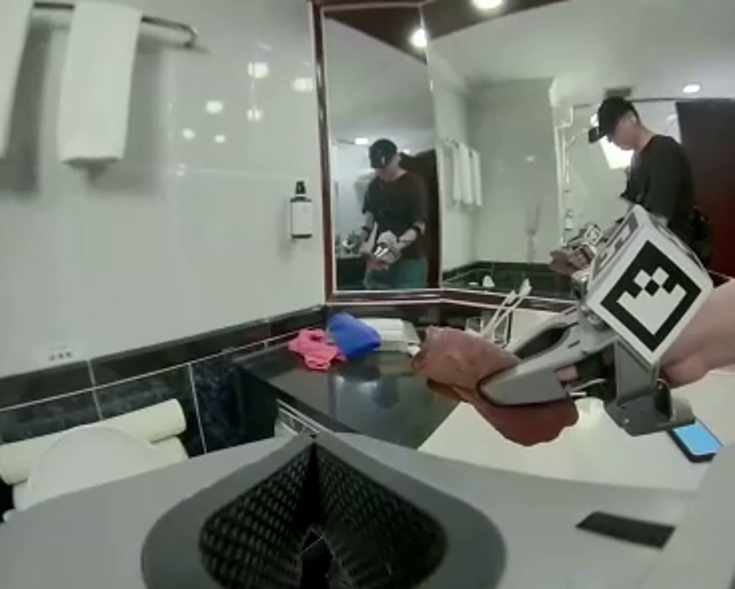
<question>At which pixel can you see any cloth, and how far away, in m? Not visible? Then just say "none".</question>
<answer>(461,365), 0.260 metres</answer>
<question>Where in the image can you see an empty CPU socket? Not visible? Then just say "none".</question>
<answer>none</answer>
